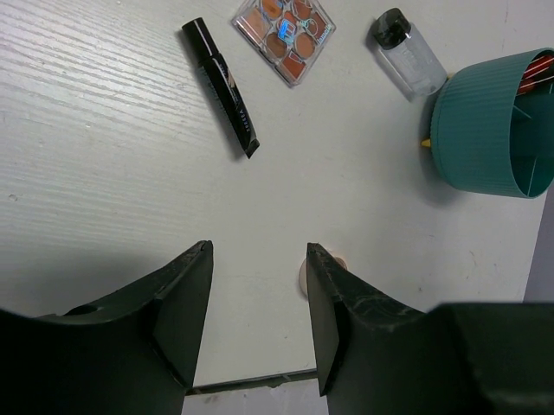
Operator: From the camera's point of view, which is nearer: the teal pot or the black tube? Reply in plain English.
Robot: The black tube is closest.
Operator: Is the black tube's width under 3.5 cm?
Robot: yep
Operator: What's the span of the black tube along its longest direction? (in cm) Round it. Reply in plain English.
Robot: About 10 cm.
